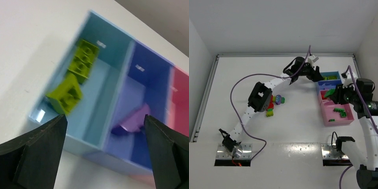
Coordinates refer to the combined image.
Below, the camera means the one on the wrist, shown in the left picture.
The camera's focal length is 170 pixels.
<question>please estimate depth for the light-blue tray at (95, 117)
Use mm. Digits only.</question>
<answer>244</answer>
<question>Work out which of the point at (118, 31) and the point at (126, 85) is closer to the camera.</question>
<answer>point at (118, 31)</answer>
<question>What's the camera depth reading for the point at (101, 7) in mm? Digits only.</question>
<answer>360</answer>
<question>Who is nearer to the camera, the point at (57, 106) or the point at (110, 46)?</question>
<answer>point at (57, 106)</answer>
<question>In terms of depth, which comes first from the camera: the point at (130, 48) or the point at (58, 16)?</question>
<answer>point at (130, 48)</answer>
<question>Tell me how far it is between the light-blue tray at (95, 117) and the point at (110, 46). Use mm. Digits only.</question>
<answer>112</answer>
